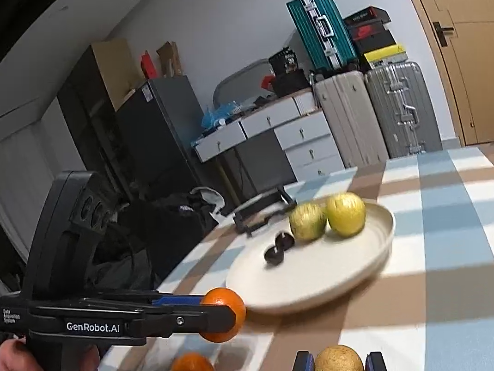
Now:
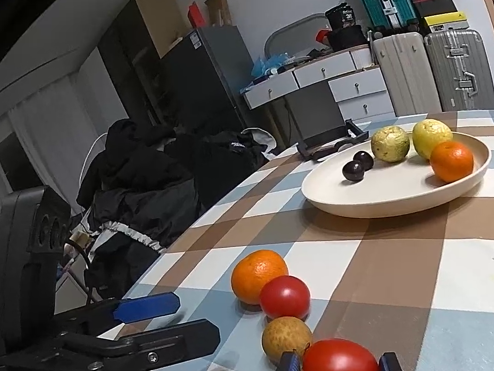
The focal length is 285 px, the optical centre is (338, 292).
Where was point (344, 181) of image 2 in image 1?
[267, 266]
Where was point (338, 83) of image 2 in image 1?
[283, 130]
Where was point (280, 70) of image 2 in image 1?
[227, 121]
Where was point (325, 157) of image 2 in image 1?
[257, 230]
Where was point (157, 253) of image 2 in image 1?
hidden
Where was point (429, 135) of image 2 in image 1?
[340, 212]
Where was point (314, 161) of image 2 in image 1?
[248, 234]
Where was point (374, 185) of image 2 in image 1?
[290, 272]
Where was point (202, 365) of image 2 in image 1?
out of view
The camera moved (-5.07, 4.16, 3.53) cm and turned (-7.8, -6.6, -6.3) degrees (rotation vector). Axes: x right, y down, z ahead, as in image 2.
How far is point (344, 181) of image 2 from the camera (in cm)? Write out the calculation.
Same point in image 1: (267, 266)
Lens distortion: too large to triangulate
Depth by eye ≈ 32.3 cm
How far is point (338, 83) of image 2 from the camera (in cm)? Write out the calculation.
Same point in image 1: (283, 130)
Lens distortion: too large to triangulate
Depth by eye ≈ 152.6 cm
